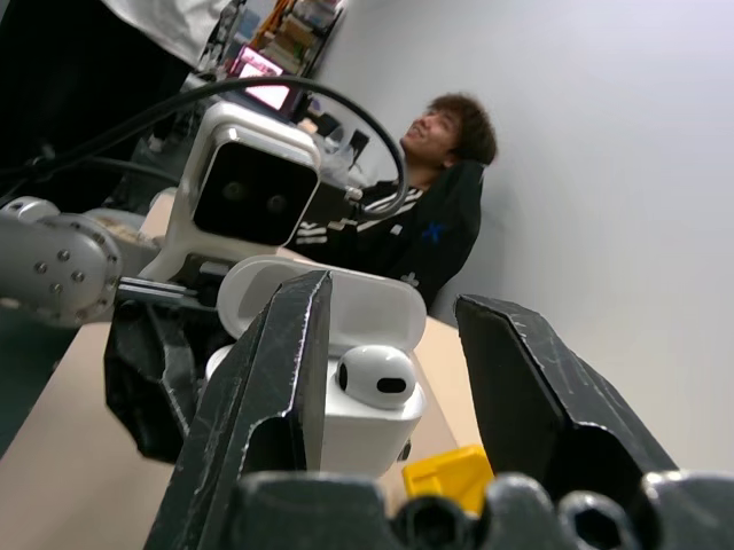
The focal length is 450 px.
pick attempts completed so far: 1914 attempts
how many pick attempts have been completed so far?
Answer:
1914 attempts
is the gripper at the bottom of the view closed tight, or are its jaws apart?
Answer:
its jaws are apart
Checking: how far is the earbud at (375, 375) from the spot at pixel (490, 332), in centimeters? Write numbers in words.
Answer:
Three centimetres.
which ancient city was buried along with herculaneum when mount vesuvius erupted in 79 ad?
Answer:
pompeii was buried in that eruption.
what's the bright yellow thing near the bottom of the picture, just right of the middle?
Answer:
it's a small yellow block-like object, partly hidden by the gripper.
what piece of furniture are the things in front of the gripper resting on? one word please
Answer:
table
